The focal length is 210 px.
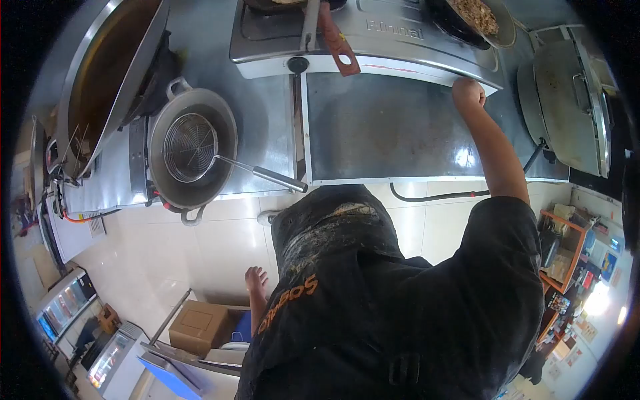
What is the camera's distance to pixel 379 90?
436 mm

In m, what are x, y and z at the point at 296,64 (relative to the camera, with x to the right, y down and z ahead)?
(-0.060, -0.284, 0.350)

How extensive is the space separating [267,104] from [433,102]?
0.42 meters

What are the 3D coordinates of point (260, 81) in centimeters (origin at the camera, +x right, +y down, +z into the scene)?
(-15.9, -29.5, 42.0)

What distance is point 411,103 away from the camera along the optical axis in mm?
448

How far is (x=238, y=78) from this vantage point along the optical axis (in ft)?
1.40

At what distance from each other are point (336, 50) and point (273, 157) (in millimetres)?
284

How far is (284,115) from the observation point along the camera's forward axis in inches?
17.30

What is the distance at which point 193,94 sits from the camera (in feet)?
1.18

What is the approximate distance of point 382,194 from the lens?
1.49 m

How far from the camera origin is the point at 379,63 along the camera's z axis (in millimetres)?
367

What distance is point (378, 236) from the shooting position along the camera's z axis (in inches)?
14.50

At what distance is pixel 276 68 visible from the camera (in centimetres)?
35.9

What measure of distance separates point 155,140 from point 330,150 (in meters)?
0.47

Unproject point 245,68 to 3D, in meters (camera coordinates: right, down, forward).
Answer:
(-0.172, -0.289, 0.347)
